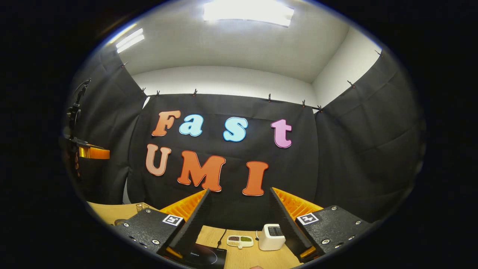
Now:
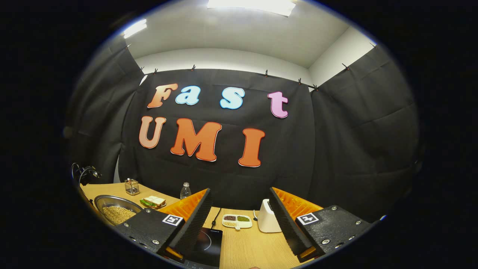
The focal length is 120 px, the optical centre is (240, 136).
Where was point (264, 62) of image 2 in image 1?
[266, 81]
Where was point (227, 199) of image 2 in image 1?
[232, 222]
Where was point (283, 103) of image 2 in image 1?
[287, 131]
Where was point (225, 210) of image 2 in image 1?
[230, 232]
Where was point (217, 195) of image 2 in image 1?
[222, 219]
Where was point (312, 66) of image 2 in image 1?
[316, 81]
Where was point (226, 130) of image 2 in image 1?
[230, 164]
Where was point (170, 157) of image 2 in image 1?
[177, 185]
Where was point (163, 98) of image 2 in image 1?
[166, 126]
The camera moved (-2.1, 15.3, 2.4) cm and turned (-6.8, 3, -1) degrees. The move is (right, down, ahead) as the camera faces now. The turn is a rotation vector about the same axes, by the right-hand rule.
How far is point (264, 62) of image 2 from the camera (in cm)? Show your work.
In image 1: (266, 81)
Lens distortion: too large to triangulate
Depth by eye: about 155.5 cm
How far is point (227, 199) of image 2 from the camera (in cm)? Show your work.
In image 1: (232, 222)
Lens distortion: too large to triangulate
Depth by eye: about 71.9 cm
